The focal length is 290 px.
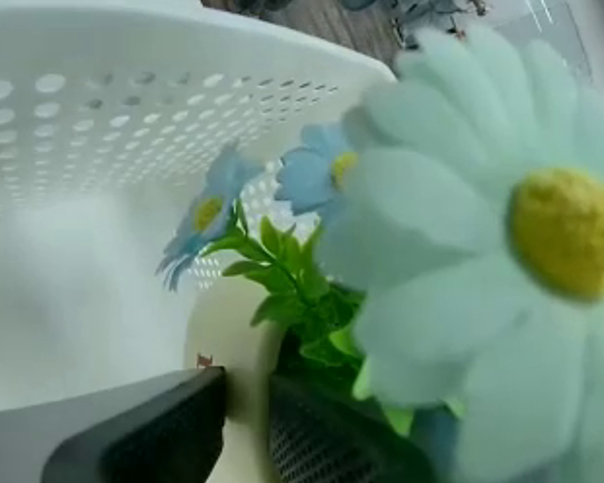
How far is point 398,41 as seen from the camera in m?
3.238

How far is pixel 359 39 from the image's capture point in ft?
7.965

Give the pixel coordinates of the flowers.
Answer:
(484, 224)

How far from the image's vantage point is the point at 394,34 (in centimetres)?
319.8

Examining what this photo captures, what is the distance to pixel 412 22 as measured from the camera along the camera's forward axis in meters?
3.155
